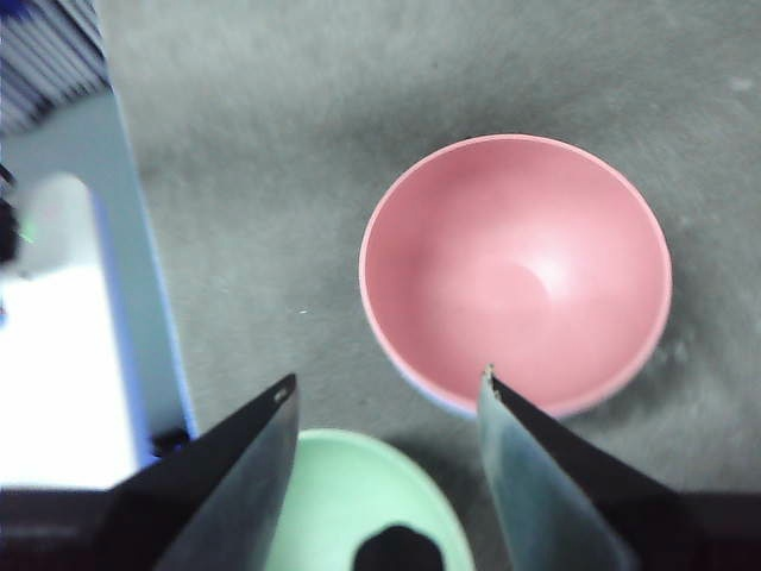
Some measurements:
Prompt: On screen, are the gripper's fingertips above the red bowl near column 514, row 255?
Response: No.

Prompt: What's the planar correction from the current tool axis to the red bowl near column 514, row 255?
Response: Shift 8.0 cm to the right and 3.4 cm down.

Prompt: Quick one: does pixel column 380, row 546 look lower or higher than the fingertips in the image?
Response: In the image, pixel column 380, row 546 appears lower than the fingertips.

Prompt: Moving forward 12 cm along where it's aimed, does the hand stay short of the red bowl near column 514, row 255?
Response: Yes.

